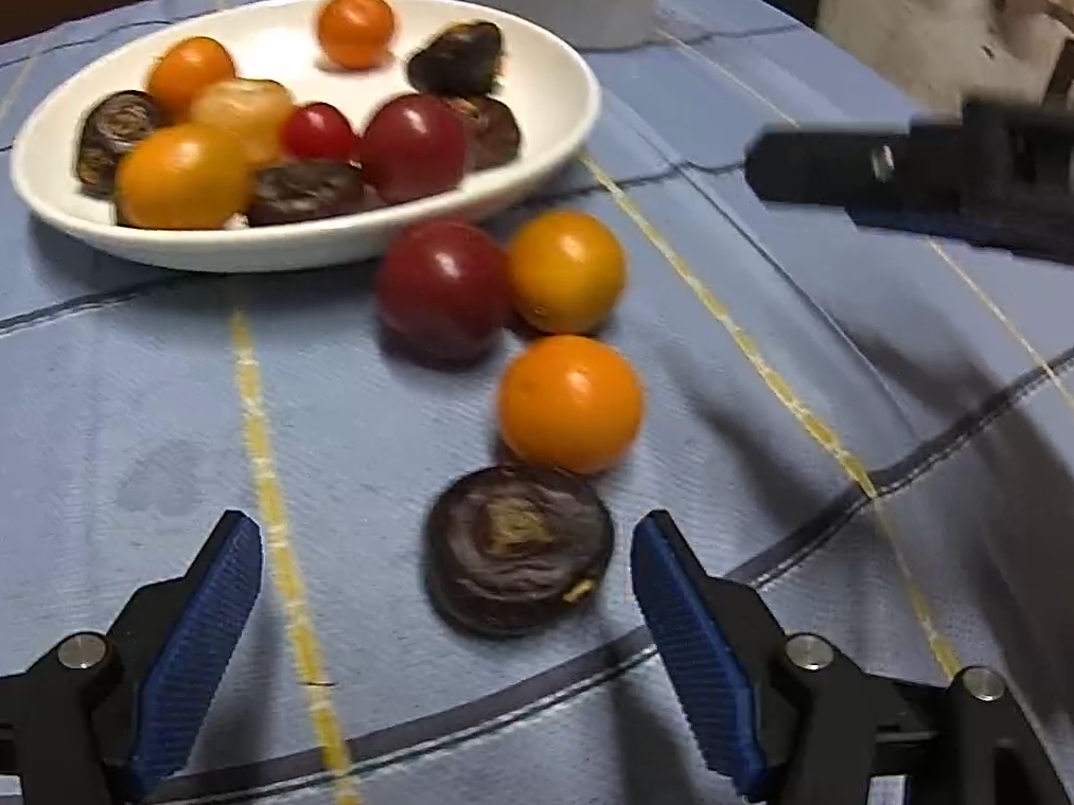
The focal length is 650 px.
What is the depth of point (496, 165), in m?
0.250
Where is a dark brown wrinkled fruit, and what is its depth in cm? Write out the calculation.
Location: (521, 538)
Edges: (428, 548), (612, 552)
Size in pixels = √((612 - 428)² + (552 - 548)²) = 184 px
Actual size ≈ 3.9 cm
Depth = focal length × actual size / size in pixels = 650 × 3.9 / 184 = 13.8 cm
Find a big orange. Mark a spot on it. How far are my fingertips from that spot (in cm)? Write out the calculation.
Where the fingertips would meet: pixel (442, 528), depth ≈ 13.1 cm
Big orange: pixel (568, 404), depth ≈ 14.9 cm
Ahead = object depth - fingertip depth = 14.9 - 13.1 = 1.8 cm
Right of the fingertips ≈ 2.9 cm
Down from the fingertips ≈ -2.4 cm
Straight-line distance = √(ahead² + right² + down²) = √(1.8² + 2.9² + (-2.4)²) = 4.2 cm
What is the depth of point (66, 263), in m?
0.225
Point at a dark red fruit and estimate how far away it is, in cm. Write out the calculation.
Location: (444, 294)
Edges: (387, 252), (502, 324)
Size in pixels = √((502 - 387)² + (324 - 252)²) = 136 px
Actual size ≈ 3.7 cm
Depth = focal length × actual size / size in pixels = 650 × 3.7 / 136 = 17.7 cm
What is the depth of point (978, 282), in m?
0.232
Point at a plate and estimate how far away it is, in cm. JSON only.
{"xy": [550, 88], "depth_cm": 28.3}
